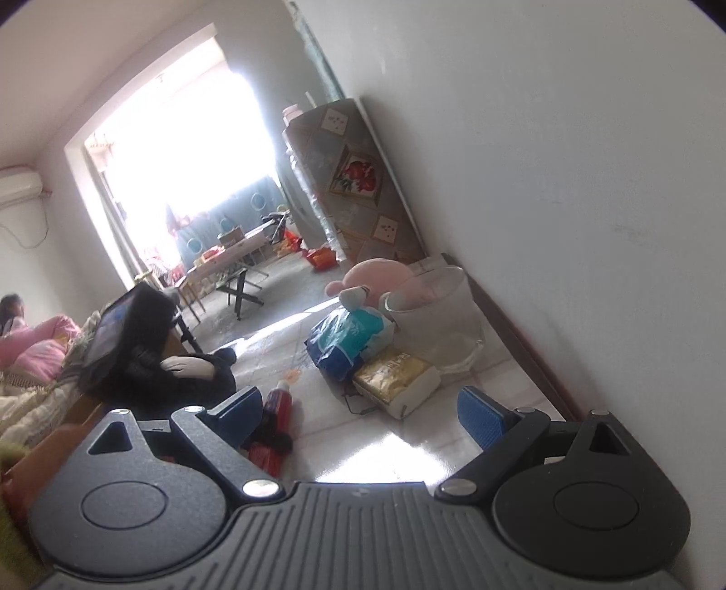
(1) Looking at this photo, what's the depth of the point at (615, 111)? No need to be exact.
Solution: 7 cm.
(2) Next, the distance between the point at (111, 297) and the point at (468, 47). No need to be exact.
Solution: 362 cm.
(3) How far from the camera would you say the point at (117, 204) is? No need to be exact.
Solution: 287 cm.
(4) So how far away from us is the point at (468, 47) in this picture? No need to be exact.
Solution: 14 cm.
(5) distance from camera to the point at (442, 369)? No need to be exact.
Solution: 29 cm.
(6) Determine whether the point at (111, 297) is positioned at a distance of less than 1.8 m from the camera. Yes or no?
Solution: No.
